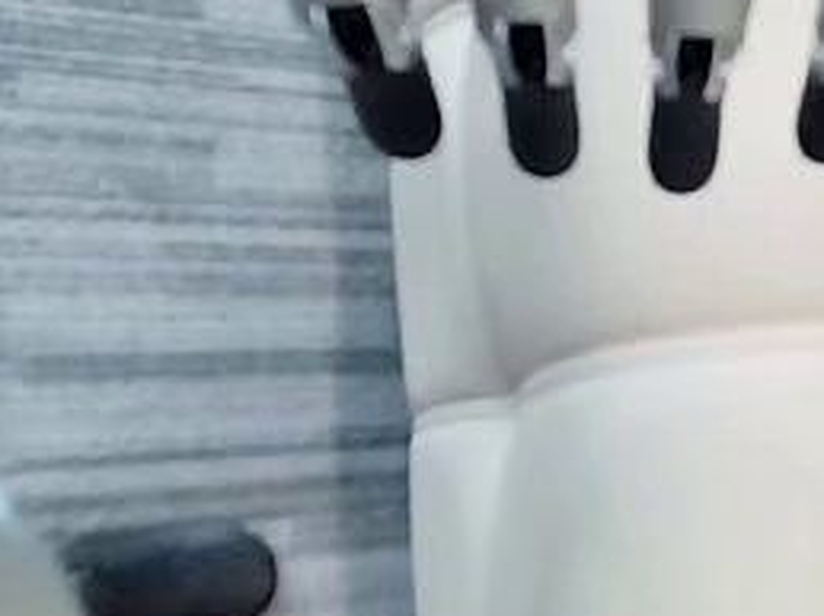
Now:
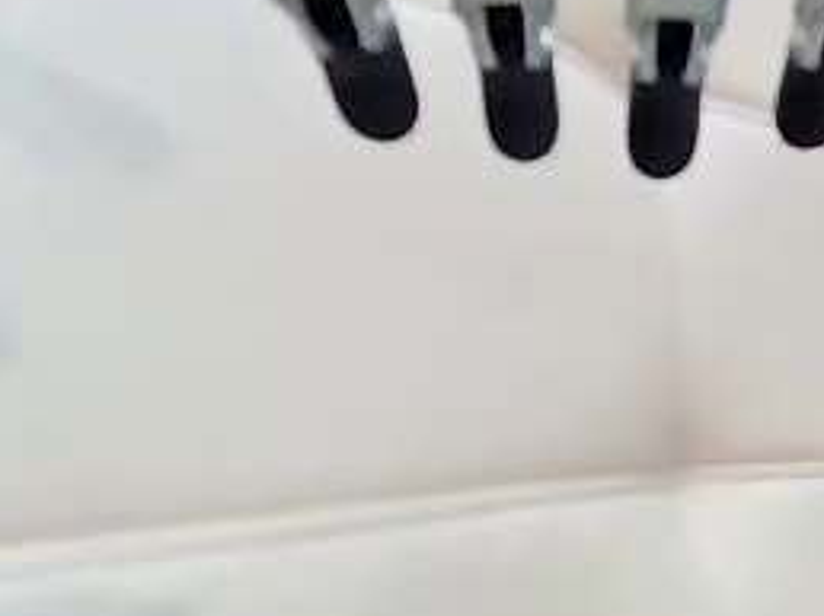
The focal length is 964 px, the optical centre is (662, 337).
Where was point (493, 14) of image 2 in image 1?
on the gripper
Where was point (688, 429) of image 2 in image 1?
out of view
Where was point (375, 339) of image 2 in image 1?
out of view
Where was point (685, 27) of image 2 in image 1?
on the gripper
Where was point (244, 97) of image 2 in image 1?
out of view
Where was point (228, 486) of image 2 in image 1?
out of view
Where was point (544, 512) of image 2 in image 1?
out of view
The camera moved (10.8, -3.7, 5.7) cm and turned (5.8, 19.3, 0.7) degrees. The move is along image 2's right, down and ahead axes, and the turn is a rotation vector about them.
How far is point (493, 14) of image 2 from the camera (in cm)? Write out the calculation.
Same point in image 1: it moves with the camera, so can't triangulate
Depth ~ 13.8 cm
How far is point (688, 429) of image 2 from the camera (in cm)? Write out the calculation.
Same point in image 1: out of view, so can't triangulate
Depth ~ 40.4 cm
